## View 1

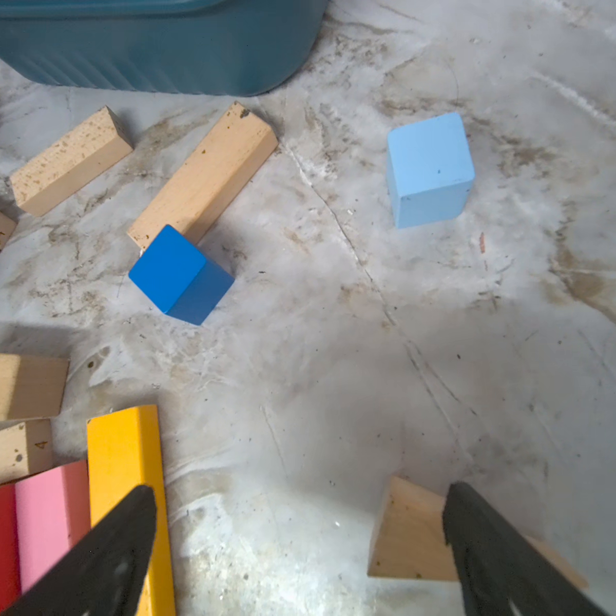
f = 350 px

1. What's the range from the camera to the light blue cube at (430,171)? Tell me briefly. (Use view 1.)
Looks like 5 inches.
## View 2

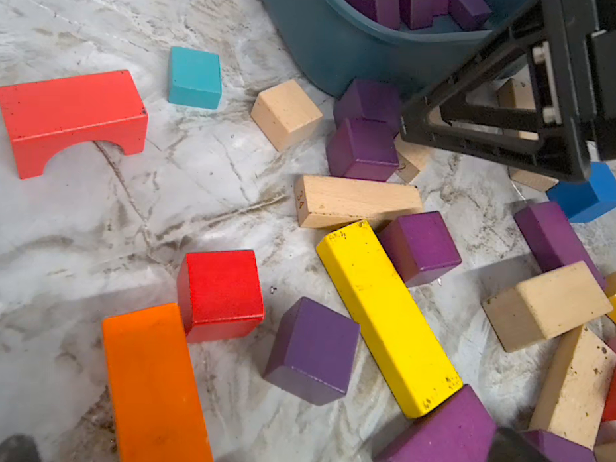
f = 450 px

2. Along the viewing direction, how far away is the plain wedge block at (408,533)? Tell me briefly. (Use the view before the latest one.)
About 4 inches.
